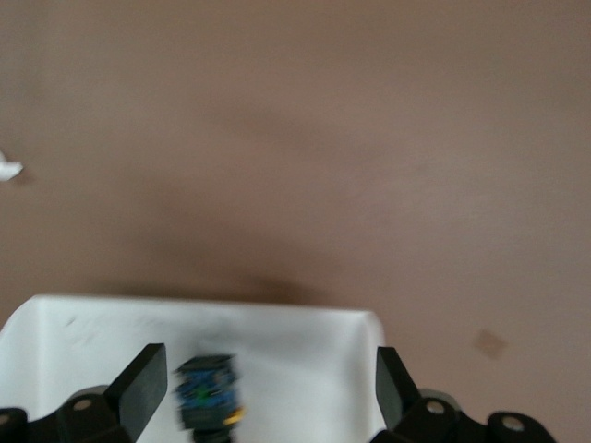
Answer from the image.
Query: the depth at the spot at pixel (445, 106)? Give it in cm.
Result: 37.5
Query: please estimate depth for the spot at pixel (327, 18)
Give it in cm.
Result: 38.5
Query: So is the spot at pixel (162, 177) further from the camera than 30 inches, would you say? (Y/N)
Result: N
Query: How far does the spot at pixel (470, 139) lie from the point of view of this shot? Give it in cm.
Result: 37.3
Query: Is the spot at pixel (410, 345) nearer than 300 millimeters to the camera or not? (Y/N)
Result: N
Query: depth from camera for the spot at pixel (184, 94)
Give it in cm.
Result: 40.4
